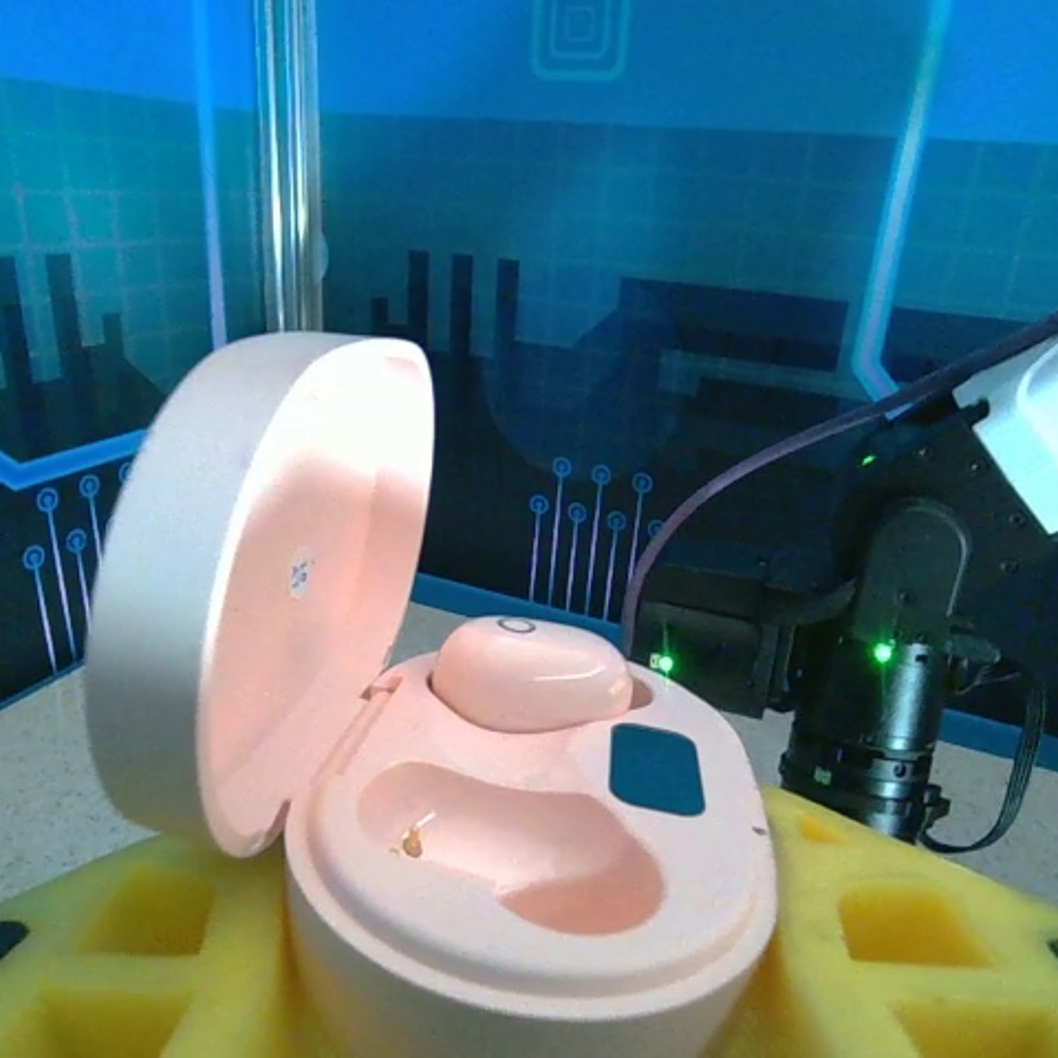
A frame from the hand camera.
I need the length of the pink earbud at [512, 673]. I need it in inches. Leave out the unit.
=> 0.8
How far into the scene is the pink charging case at [547, 882], counting from the camera in inches? Leave out the unit.
=> 2.9
How far from the pink earbud at [512, 673] is the pink charging case at [547, 882] in inches? Leave out the unit.
=> 0.9
What's the camera's distance to the pink earbud at [512, 673] in inches? Leave out the unit.
=> 3.5
